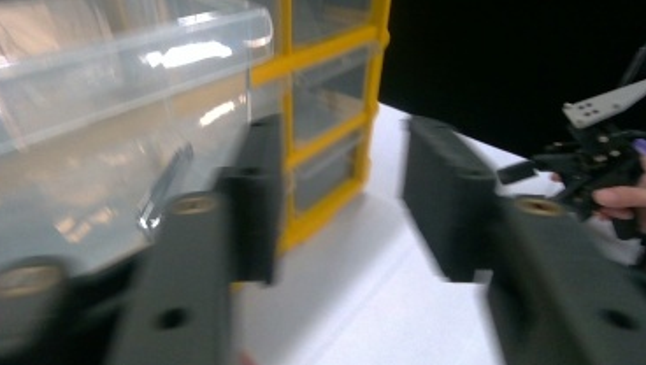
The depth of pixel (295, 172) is 36 cm.
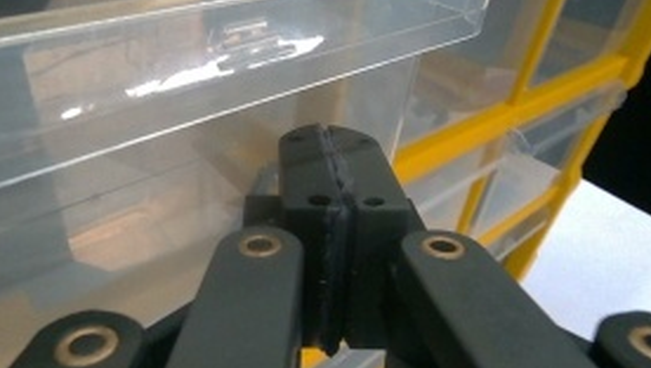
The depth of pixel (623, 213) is 57 cm.
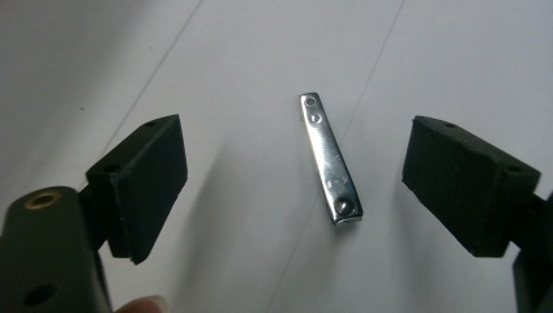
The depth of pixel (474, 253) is 7 cm.
